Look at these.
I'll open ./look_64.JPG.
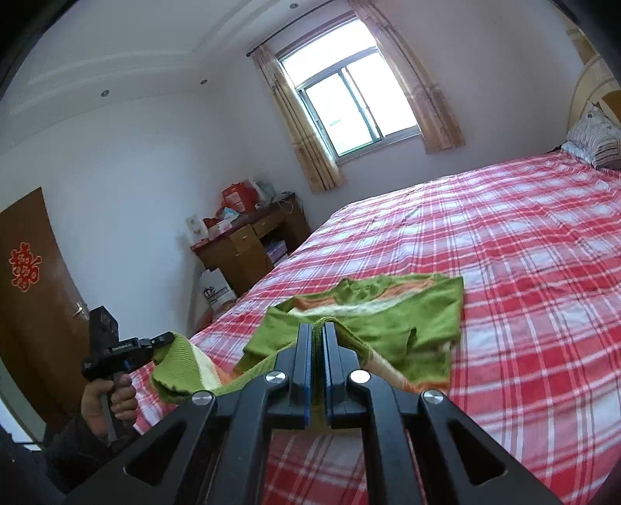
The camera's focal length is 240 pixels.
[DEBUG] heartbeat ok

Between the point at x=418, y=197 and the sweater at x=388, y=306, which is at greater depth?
point at x=418, y=197
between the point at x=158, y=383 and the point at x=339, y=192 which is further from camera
point at x=339, y=192
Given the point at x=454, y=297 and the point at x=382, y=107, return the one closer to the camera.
point at x=454, y=297
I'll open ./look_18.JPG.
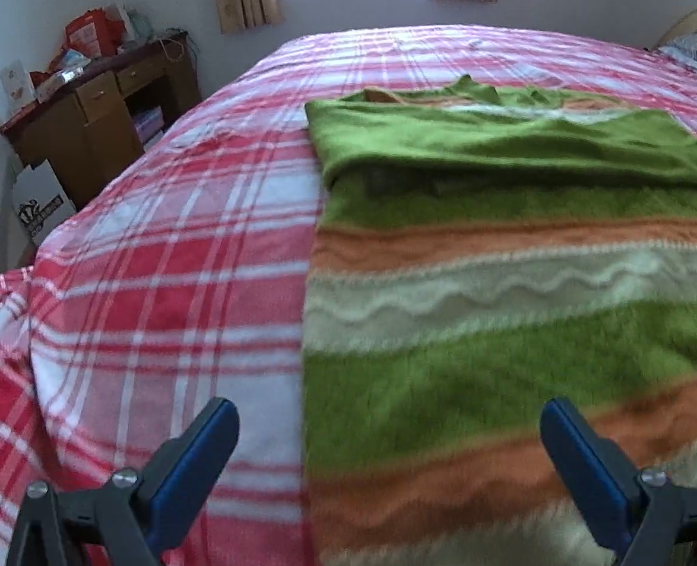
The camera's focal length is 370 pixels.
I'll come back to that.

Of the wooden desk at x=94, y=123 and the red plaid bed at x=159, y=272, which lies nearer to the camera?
red plaid bed
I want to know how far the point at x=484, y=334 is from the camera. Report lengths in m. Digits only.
0.14
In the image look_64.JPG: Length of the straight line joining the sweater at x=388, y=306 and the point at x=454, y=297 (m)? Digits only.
0.12
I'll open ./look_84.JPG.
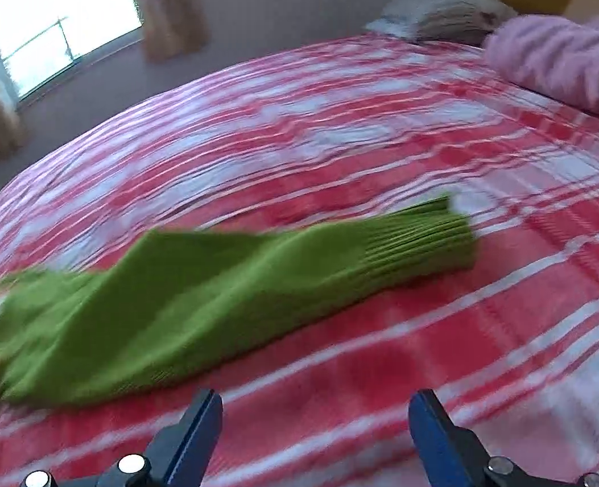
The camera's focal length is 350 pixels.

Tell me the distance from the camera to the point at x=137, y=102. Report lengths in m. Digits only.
1.82
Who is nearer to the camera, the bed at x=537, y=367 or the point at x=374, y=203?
bed at x=537, y=367
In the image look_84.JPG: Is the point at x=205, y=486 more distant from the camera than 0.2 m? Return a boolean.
false
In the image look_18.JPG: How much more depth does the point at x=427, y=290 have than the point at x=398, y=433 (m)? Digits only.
0.04
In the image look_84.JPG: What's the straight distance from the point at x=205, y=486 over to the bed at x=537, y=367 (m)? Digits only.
0.15
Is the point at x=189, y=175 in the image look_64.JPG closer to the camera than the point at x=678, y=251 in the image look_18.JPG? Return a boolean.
false
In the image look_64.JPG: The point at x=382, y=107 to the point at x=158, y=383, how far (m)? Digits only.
2.44
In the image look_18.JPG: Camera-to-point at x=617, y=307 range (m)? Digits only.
0.13
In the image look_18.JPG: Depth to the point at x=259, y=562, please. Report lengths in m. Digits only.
0.11
